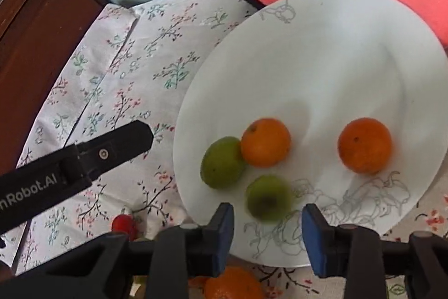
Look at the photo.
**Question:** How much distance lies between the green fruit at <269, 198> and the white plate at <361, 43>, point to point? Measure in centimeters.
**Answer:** 12.2 centimeters.

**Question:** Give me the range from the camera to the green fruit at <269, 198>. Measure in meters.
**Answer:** 0.188 meters.

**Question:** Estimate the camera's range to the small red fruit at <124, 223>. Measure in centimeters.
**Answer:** 24.9 centimeters.

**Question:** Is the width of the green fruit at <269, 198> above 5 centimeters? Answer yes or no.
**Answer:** No.

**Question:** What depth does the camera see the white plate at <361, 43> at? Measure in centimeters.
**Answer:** 22.3 centimeters.

